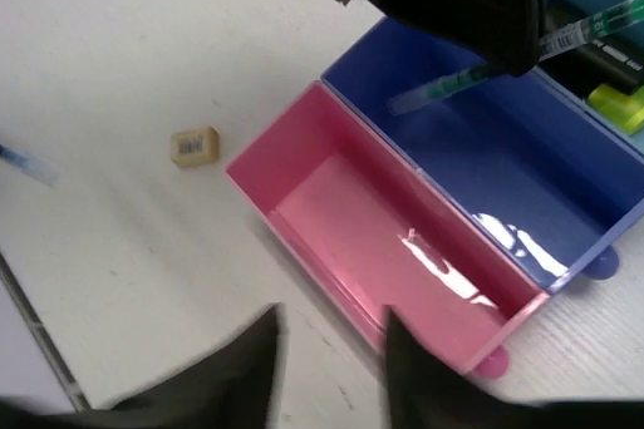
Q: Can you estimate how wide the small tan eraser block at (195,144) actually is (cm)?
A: 2.5 cm.
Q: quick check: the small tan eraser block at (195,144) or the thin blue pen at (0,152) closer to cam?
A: The small tan eraser block.
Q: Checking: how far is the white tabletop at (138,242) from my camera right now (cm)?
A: 36.1 cm.
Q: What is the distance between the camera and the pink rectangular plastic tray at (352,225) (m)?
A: 0.317 m.
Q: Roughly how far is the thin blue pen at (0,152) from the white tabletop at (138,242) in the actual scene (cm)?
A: 17.2 cm.
